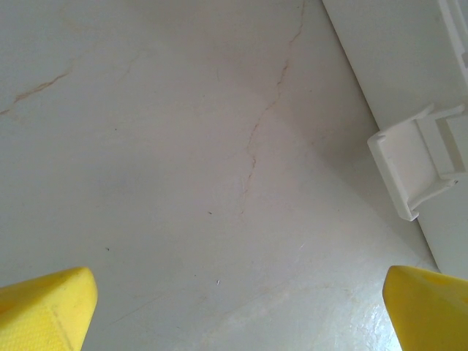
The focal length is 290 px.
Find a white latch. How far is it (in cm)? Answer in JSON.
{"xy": [418, 156], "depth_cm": 15.8}
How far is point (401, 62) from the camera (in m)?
0.161
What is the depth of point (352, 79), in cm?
19.8
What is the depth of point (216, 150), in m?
0.163
